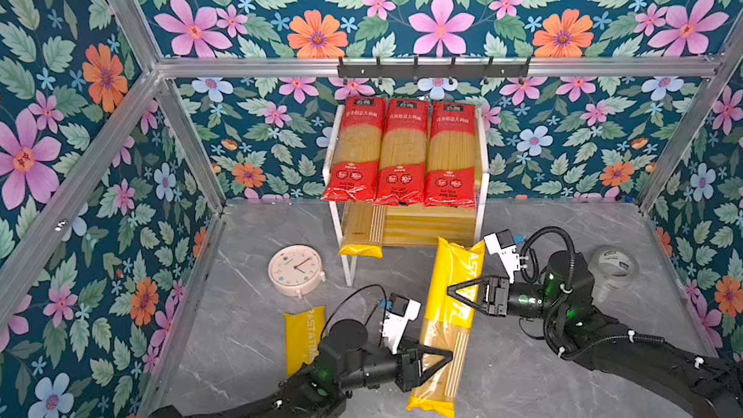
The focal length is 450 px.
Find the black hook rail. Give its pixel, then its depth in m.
(379, 71), 0.936 m
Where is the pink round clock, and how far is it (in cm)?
(296, 269), 105.8 cm
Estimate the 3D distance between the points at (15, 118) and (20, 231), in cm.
16.3
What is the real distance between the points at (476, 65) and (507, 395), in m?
0.68
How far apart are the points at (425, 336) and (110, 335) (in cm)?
60.9
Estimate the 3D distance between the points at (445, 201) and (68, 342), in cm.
67.8
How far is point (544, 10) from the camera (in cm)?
87.2
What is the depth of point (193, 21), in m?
0.89
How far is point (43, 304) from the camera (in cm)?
69.9
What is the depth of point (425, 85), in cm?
100.7
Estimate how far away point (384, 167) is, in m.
0.80
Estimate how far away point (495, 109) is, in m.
1.05
